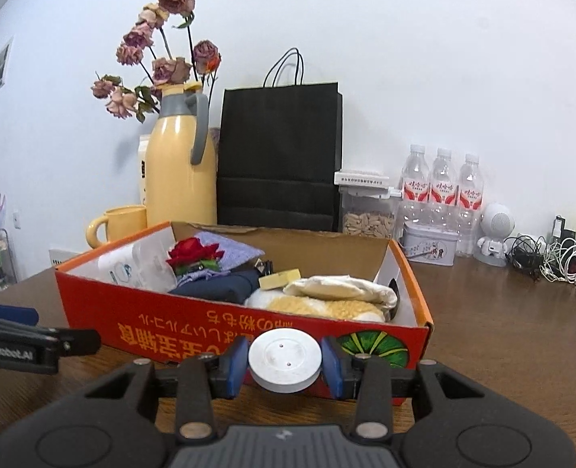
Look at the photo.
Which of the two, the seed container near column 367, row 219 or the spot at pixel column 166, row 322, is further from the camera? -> The seed container near column 367, row 219 is the farther one.
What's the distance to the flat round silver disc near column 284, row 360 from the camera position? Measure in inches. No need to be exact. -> Approximately 5in.
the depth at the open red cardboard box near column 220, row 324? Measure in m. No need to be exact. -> Estimated at 0.19m.
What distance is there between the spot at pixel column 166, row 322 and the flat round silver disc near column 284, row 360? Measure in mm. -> The distance is about 117mm.
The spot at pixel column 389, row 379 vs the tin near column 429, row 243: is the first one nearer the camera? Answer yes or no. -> yes
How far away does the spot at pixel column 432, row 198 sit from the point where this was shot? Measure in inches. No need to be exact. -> Somewhere near 23in.
